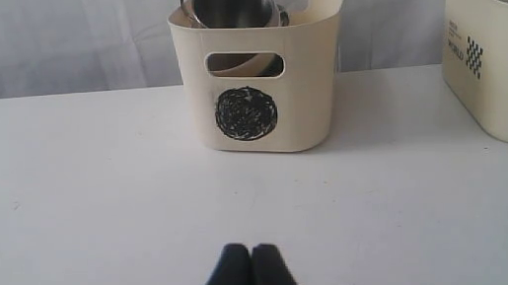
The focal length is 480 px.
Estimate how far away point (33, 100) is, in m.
0.733
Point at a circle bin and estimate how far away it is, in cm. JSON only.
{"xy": [279, 112], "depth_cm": 49.2}
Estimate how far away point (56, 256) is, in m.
0.413
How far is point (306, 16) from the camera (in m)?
0.665
